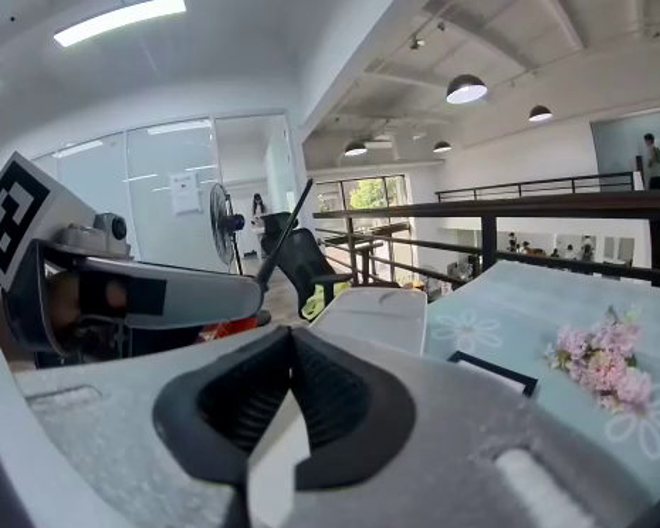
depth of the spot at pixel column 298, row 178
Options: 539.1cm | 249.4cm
249.4cm
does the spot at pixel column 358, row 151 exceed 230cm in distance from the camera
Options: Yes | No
Yes
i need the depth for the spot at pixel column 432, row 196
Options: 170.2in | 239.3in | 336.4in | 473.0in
239.3in
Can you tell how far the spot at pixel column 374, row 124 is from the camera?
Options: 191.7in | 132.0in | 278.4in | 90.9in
191.7in
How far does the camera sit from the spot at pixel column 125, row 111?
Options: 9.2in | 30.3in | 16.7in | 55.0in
55.0in
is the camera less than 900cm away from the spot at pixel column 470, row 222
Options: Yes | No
Yes
